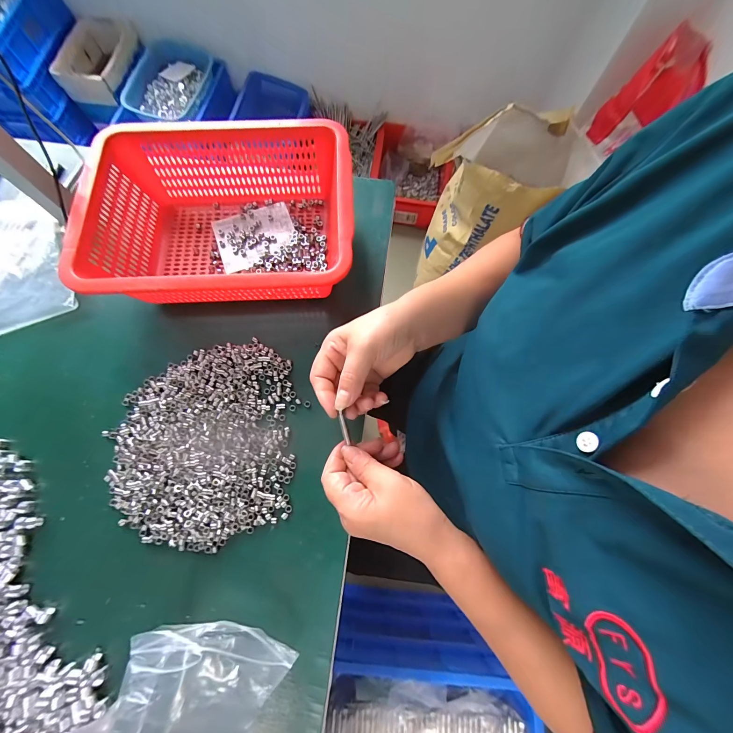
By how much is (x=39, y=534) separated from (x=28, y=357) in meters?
0.218

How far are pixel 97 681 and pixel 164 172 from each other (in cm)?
58.2

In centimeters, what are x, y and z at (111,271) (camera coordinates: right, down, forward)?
(-30.1, -11.2, 36.8)

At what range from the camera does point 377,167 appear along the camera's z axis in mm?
1443

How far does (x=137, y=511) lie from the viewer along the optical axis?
0.340 metres

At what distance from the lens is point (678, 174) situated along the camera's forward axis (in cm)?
17.3

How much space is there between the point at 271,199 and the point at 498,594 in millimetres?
536

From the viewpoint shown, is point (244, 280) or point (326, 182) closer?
point (244, 280)

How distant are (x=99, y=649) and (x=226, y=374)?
29.8 centimetres

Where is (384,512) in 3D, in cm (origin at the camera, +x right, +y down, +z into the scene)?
(1.5, 12.2, 26.1)

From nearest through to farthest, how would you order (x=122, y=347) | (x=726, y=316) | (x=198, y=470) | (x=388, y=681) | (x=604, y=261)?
(x=726, y=316) < (x=604, y=261) < (x=198, y=470) < (x=122, y=347) < (x=388, y=681)

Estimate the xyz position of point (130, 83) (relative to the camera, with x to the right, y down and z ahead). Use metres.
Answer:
(-0.883, -1.059, 1.170)

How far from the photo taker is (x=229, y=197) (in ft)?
1.503

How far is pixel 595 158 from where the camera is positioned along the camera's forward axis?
819 mm

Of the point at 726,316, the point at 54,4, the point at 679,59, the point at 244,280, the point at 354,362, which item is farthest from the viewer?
the point at 54,4

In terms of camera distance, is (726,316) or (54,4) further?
(54,4)

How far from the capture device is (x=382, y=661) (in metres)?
0.601

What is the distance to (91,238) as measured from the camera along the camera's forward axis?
35.9 cm

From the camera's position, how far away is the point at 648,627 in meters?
0.146

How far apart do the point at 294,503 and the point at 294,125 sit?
0.453 meters

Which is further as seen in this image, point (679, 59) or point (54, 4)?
point (54, 4)

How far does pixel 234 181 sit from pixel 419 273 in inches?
35.10

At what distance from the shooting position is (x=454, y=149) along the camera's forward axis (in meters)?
0.730
